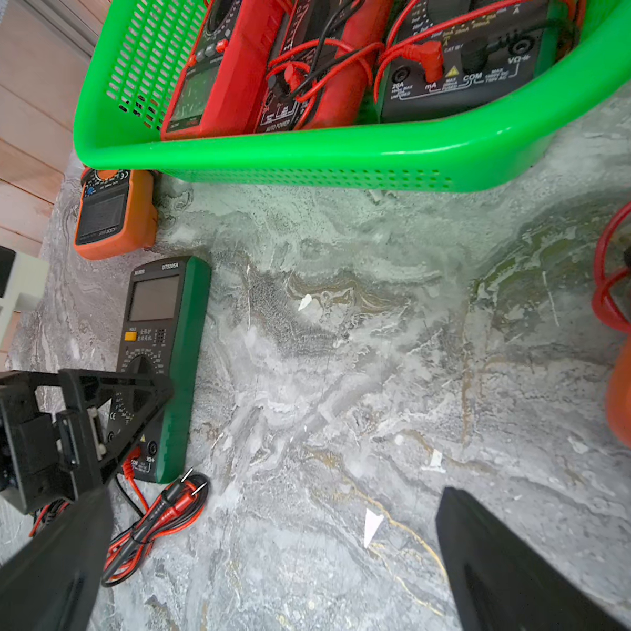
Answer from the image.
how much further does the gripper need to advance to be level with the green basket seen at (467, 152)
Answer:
approximately 6.4 centimeters
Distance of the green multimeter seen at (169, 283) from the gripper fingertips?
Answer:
approximately 24.0 centimeters
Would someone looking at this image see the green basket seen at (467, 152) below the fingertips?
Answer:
no
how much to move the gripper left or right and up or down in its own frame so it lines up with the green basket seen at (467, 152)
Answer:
right 6.2 centimeters / up 8.0 centimeters
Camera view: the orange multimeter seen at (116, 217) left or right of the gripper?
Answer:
left
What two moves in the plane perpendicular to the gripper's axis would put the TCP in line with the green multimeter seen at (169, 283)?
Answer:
left 9.5 centimeters / down 2.8 centimeters
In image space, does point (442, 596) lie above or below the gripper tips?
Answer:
below
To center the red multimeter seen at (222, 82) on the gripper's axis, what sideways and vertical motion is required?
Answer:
left 4.3 centimeters / up 11.2 centimeters
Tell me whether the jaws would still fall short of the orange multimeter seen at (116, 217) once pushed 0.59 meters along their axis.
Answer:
no
